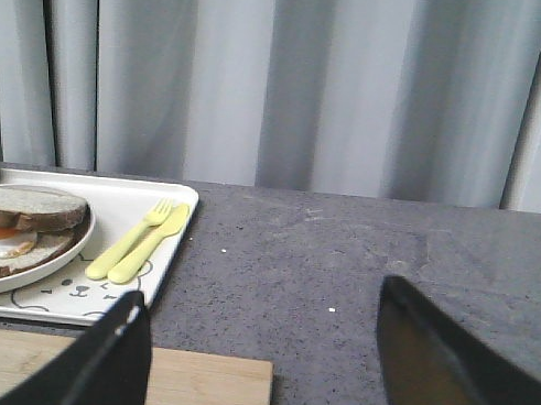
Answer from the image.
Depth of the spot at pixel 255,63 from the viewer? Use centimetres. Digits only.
67.2
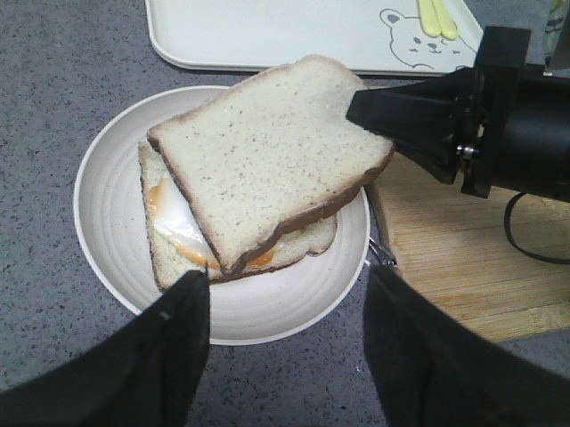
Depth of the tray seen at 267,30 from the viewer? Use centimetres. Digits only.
43.2
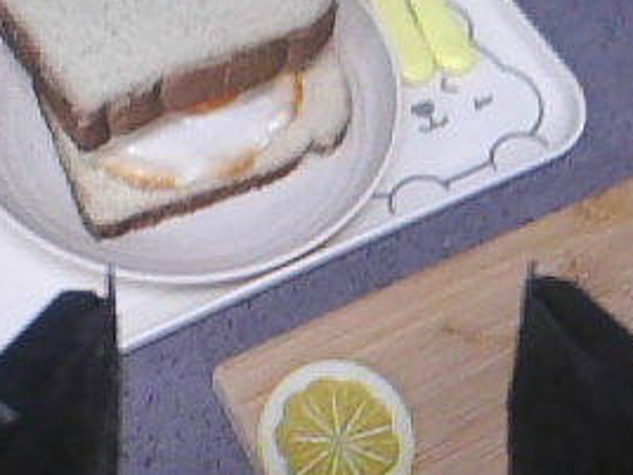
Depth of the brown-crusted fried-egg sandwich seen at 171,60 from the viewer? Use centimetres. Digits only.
46.2
